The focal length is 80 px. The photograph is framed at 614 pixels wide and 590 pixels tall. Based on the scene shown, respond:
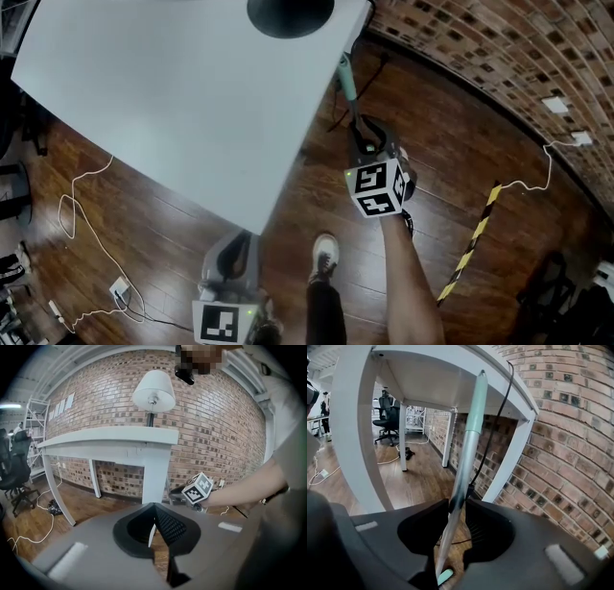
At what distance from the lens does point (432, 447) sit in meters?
1.638

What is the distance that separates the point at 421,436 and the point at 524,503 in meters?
2.635

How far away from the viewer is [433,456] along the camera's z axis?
4.286 ft

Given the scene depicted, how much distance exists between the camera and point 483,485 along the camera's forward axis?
64.3cm

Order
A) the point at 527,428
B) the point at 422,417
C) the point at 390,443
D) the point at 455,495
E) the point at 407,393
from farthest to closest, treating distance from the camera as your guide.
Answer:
the point at 422,417
the point at 390,443
the point at 407,393
the point at 527,428
the point at 455,495

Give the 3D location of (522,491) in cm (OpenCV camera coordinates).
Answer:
(34.0, 13.5, 39.7)

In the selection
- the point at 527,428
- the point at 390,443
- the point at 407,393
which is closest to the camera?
the point at 527,428

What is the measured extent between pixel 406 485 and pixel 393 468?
341 millimetres

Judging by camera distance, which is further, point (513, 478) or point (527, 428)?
point (513, 478)

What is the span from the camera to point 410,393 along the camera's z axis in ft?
1.084

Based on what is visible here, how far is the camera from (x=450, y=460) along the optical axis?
104.7 cm

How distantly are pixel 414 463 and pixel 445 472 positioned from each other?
0.438 m

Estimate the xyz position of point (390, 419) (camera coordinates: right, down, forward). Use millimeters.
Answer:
(-1304, -871, 1093)

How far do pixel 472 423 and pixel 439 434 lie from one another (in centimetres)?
135.6

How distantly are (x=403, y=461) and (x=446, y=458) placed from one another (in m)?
0.510

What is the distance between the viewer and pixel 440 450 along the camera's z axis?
1.331 meters

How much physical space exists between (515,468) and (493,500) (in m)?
0.228

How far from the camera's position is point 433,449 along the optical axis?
1553mm

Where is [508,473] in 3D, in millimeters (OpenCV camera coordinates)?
(236, 32, 380)

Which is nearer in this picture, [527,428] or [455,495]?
[455,495]

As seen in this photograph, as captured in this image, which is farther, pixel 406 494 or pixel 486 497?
pixel 406 494

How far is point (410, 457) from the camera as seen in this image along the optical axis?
110.3 cm

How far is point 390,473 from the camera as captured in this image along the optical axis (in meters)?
0.733
